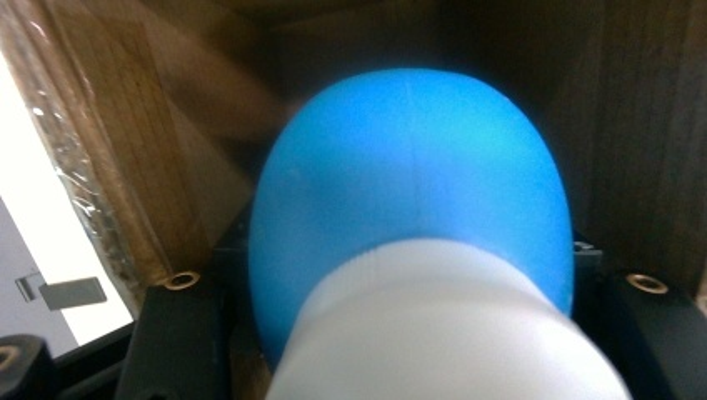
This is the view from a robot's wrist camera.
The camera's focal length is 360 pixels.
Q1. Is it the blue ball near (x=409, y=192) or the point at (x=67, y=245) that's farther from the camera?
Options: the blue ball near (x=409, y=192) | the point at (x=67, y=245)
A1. the point at (x=67, y=245)

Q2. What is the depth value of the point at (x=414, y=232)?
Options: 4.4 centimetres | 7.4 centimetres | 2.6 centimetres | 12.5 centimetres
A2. 7.4 centimetres

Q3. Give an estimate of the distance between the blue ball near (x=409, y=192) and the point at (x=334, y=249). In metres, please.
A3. 0.020 metres

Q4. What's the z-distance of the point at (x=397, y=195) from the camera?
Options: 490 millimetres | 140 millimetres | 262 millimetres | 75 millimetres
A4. 75 millimetres

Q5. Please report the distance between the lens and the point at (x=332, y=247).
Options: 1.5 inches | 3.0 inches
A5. 3.0 inches

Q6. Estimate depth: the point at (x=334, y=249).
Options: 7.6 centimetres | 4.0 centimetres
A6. 7.6 centimetres

